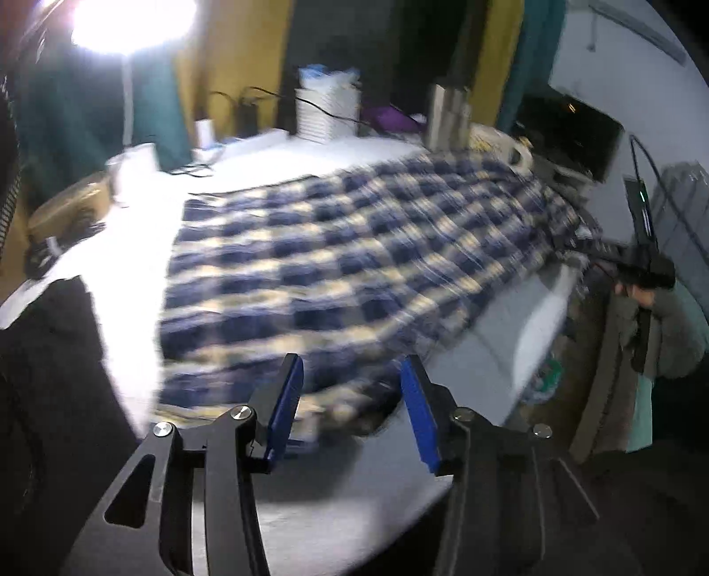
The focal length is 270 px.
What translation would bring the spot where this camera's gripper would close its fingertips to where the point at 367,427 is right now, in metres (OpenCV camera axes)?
(0.009, 0.039, 0.006)

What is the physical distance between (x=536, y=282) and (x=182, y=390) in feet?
1.09

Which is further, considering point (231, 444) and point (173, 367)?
point (173, 367)

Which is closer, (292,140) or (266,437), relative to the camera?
(266,437)

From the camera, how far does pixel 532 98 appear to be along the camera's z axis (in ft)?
2.83

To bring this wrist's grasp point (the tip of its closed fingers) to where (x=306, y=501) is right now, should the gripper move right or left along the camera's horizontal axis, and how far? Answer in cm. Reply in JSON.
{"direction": "left", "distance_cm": 2.4}

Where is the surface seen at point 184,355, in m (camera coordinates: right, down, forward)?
(-0.107, 0.040, 0.148)

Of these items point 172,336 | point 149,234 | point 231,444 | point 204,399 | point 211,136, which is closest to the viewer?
point 231,444

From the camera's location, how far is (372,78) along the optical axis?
54.6 centimetres

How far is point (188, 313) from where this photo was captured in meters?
0.17

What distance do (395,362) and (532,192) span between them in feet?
1.02

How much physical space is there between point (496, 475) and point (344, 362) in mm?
110

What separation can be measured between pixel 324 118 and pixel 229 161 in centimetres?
19.5

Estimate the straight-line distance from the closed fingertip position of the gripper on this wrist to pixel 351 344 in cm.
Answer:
2.9

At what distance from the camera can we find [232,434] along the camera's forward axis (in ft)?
0.21

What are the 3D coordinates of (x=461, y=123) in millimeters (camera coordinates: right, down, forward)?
(216, -336, 431)

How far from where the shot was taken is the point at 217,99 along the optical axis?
0.37 metres

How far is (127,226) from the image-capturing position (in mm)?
261

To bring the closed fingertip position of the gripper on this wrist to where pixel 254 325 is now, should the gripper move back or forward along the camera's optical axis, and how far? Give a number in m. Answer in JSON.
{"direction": "forward", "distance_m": 0.032}

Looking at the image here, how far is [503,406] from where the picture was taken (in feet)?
0.52

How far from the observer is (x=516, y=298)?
0.23 meters

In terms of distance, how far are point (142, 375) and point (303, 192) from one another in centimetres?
24.7

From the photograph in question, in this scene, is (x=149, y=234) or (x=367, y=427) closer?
(x=367, y=427)

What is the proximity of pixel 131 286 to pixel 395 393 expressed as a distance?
247mm

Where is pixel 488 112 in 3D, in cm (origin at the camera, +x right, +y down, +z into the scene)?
(42.5, -56.4, 63.2)

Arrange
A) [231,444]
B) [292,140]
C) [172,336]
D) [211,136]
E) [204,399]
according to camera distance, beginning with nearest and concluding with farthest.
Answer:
[231,444] < [204,399] < [172,336] < [211,136] < [292,140]

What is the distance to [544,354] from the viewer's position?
0.622 feet
